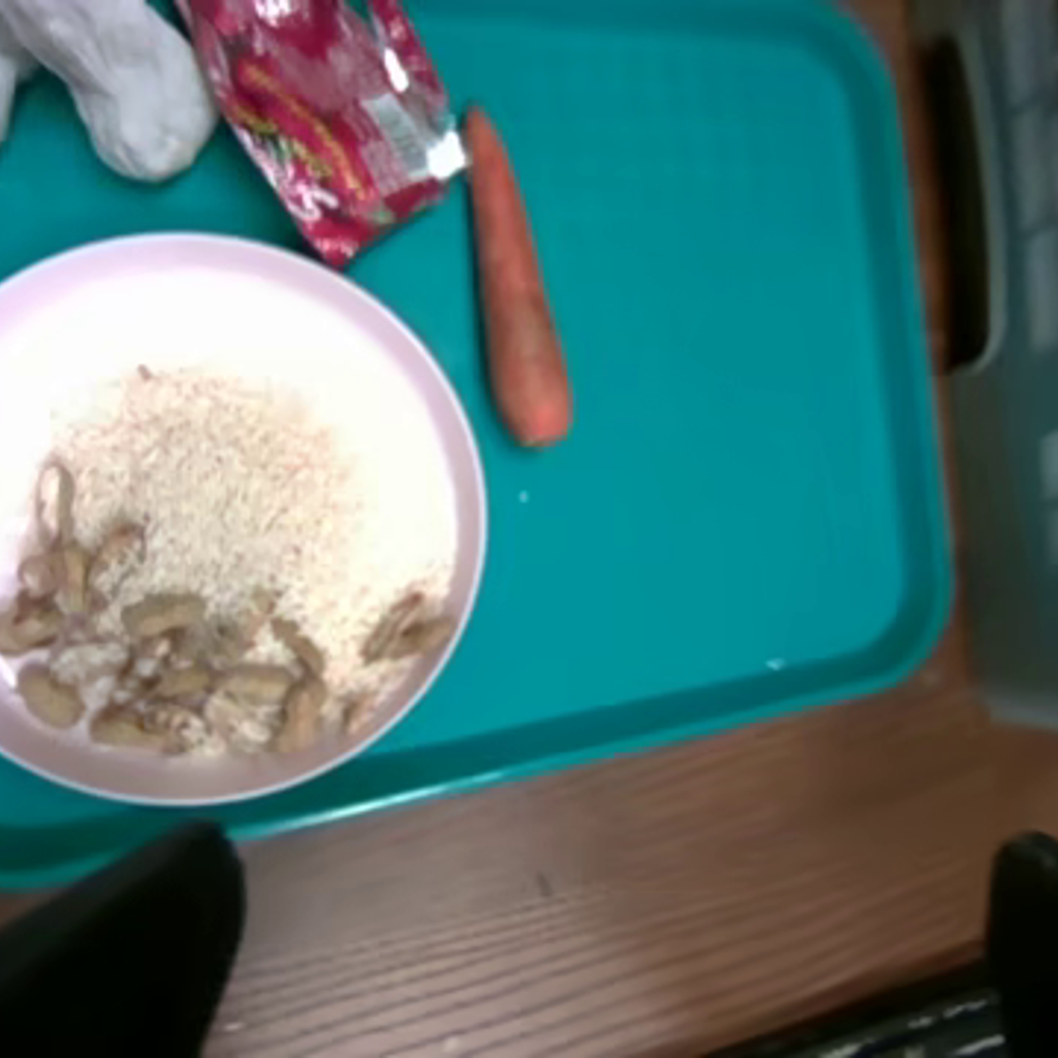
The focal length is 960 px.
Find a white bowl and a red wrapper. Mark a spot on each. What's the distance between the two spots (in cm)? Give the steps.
White bowl: at (148, 295), depth ≈ 31.3 cm
Red wrapper: at (324, 77), depth ≈ 33.0 cm
Difference across the image ≈ 9.6 cm
Depth difference = 33.0 - 31.3 = 1.7 cm
Straight-line distance = sqrt(difference across the image^2 + depth difference^2) = sqrt(9.6^2 + 1.7^2) = 9.7 cm
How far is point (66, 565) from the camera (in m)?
0.299
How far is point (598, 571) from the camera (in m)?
0.383
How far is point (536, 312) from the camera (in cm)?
34.9
